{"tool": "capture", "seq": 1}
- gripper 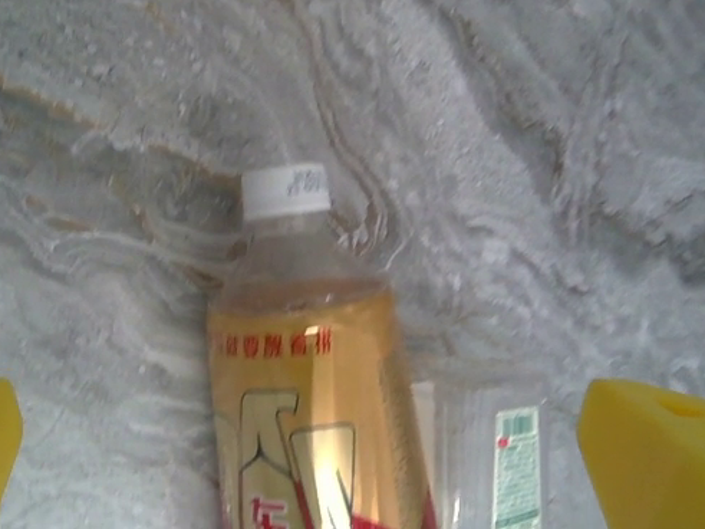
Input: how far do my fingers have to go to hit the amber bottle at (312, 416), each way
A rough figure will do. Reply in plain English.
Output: Shift 0 cm to the right, 6 cm down and 5 cm forward.
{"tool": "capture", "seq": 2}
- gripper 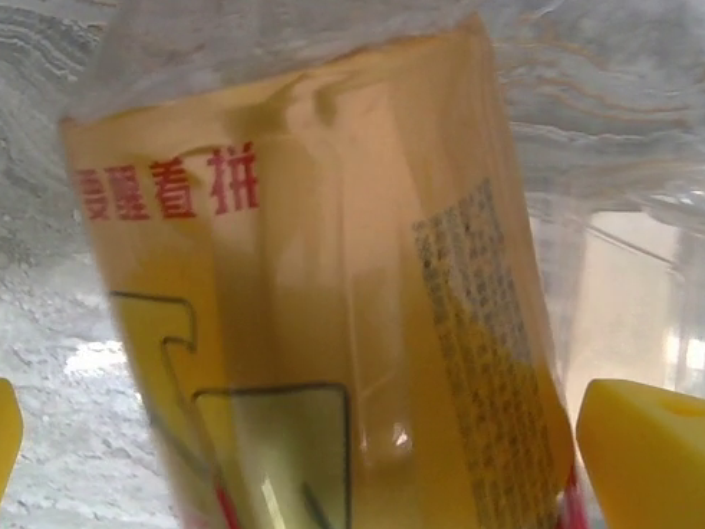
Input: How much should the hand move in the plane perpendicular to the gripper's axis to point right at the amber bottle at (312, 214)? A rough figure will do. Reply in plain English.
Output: 0 cm to the right and 4 cm up, roughly.
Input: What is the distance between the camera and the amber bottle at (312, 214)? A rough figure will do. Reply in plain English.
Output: 6 cm, roughly.
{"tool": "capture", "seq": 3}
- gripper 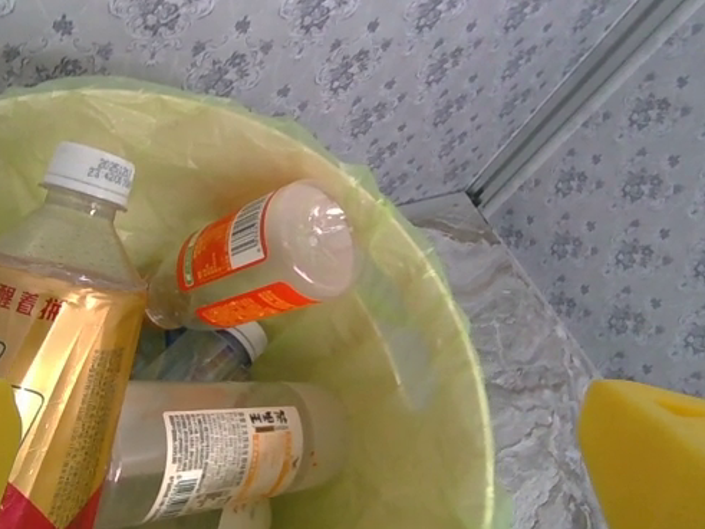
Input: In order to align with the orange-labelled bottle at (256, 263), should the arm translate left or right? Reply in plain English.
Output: Pretty sure it's left.
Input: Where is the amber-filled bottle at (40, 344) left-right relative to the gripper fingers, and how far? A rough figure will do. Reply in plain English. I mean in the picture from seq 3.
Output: Maybe 8 cm to the left.
